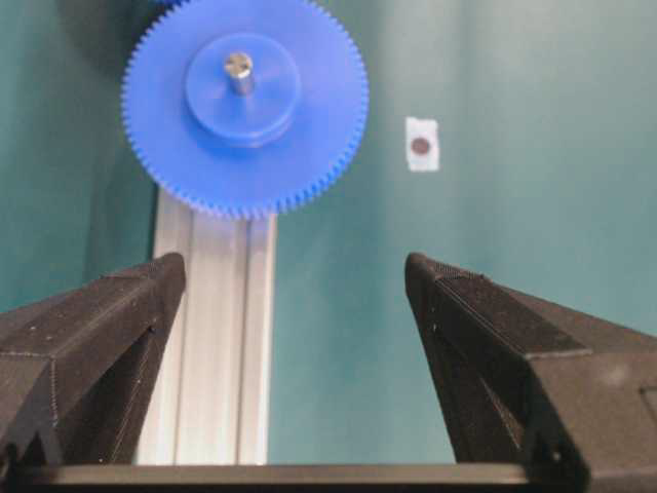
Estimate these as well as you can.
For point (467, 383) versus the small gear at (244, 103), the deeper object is the small gear at (244, 103).
